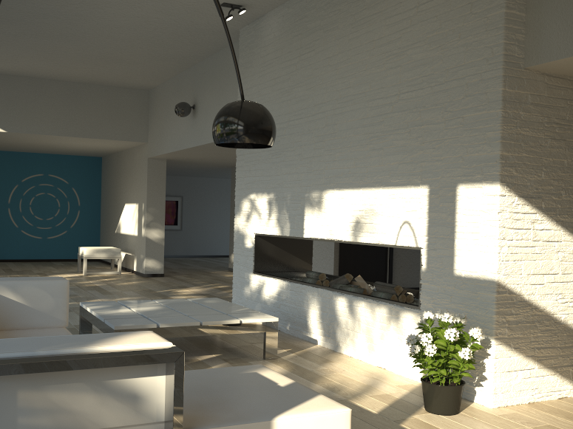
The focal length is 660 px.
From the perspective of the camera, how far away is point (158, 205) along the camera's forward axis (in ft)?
35.2

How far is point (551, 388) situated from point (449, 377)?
0.80m

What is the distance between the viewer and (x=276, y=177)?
619cm

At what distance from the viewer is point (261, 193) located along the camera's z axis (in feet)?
21.3

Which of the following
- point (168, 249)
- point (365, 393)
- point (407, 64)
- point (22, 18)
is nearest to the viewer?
point (365, 393)

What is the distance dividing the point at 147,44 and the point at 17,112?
310 cm

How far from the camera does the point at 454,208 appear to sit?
4.06 m

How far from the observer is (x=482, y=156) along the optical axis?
388cm

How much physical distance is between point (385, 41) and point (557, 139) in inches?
56.0

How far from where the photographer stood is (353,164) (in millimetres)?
5050

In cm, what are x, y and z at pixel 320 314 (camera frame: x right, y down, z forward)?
(28, 83, 541)

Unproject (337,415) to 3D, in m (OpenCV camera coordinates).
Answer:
(0.18, 0.73, 2.36)

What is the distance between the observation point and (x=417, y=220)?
438cm

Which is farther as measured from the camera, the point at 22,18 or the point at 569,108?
the point at 22,18

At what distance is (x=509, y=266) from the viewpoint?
149 inches

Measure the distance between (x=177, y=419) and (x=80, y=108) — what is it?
29.3ft

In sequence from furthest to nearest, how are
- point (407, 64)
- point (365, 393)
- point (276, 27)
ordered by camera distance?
point (276, 27) > point (407, 64) > point (365, 393)

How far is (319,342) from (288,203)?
131 cm

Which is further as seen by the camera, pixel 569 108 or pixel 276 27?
pixel 276 27

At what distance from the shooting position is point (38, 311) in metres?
3.74

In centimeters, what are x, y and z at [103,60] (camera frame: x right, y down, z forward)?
(-241, -203, 859)

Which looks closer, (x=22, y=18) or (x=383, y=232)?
(x=383, y=232)

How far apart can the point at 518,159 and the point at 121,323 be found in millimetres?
2723
